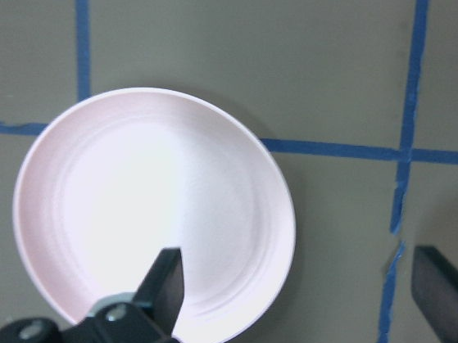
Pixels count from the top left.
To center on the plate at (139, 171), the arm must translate left.
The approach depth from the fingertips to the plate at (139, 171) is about 5.0 inches.
